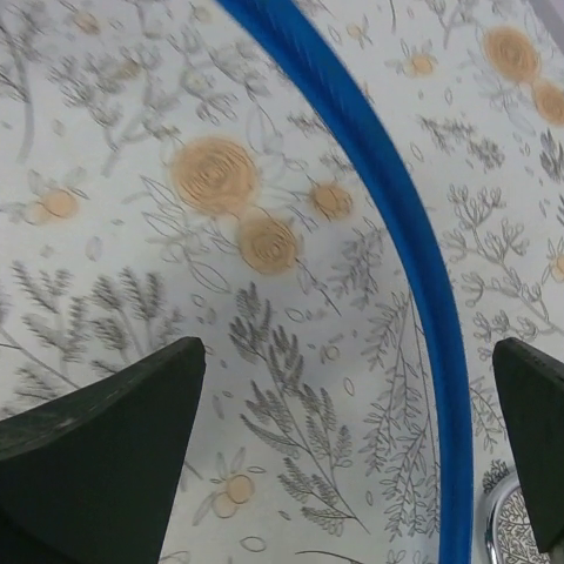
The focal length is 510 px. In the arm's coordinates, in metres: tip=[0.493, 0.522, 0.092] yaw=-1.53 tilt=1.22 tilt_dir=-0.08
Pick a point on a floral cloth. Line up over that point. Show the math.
Floral cloth: pixel (109, 205)
Going straight down, the gripper lands at: (296, 385)
Gap right in the picture ≈ -0.084 m
Gap up in the picture ≈ 0.072 m
Picture right, in the arm's axes = (cos(yaw), sin(yaw)) = (cos(-1.53), sin(-1.53)) = (0.041, -0.999)
Picture up, in the arm's axes = (-sin(yaw), cos(yaw)) = (0.999, 0.041)
Move = gap right × picture right + gap up × picture up = -0.084 × (0.041, -0.999) + 0.072 × (0.999, 0.041) = (0.068, 0.087) m
Target = tip + move = (0.493, 0.522) + (0.068, 0.087) = (0.561, 0.609) m
Length of the move = √(0.068² + 0.087²) = 0.110 m
Lined up already (within 0.02 m)? 0.110 ≥ 0.02, so no
